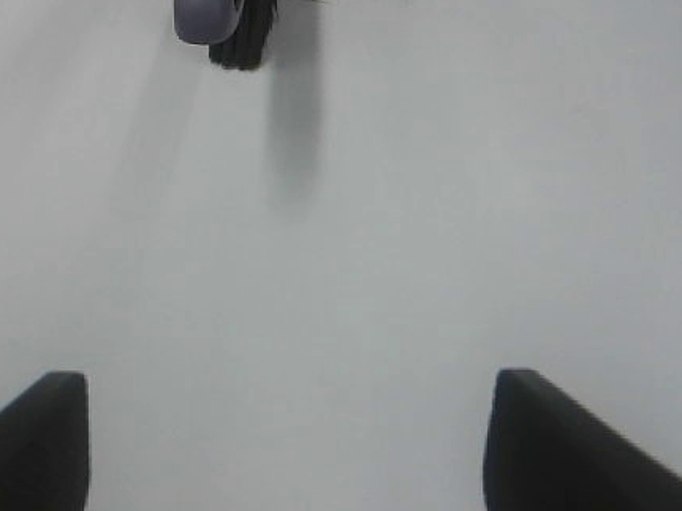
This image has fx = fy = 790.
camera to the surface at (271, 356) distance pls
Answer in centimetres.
~38.2 centimetres.
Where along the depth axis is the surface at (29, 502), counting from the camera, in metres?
~0.093 metres.
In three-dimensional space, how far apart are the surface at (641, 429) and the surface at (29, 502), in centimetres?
~33.5 centimetres.
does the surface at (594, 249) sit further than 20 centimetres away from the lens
Yes.
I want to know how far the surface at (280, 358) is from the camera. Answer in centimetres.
~38.1 centimetres.
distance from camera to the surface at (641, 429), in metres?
~0.376 metres.
